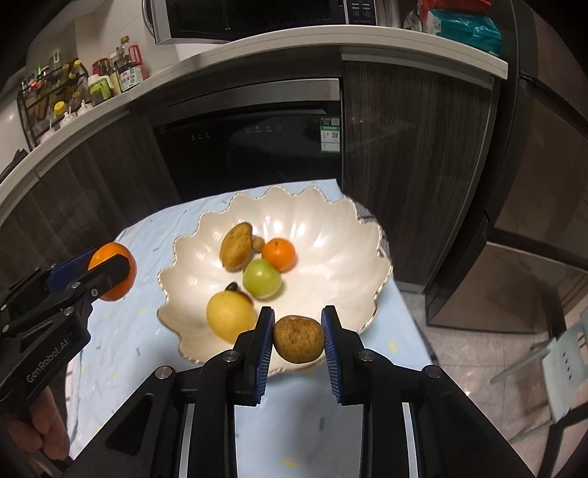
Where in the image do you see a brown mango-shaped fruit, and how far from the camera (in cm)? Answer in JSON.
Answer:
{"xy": [236, 246], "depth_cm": 30.9}

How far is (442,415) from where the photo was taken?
0.139ft

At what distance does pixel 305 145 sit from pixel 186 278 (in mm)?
387

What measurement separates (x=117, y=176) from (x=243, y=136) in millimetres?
424

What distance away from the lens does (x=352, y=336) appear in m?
0.090

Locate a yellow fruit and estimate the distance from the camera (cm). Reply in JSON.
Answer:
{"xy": [230, 315], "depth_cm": 22.2}

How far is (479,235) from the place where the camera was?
39.9 cm

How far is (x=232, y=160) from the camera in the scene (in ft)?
1.876

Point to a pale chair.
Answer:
(558,360)

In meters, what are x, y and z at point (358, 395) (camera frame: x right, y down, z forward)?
(0.020, 0.046, 0.062)

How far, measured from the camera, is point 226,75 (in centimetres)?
38.1

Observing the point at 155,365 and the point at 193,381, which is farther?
the point at 155,365

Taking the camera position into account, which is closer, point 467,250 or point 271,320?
point 271,320

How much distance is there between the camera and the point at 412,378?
64mm

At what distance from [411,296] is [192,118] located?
0.953 metres

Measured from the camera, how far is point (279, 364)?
0.187m

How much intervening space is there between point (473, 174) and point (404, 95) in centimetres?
23.8

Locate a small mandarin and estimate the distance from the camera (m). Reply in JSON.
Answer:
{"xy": [280, 254], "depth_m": 0.296}

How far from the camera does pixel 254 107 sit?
43.8 cm

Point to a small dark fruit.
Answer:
(232, 286)

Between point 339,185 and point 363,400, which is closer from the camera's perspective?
point 363,400

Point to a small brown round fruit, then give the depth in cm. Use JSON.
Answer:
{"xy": [298, 339], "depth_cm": 9.6}

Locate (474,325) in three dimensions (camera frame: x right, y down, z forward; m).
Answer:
(0.637, 0.259, 0.596)
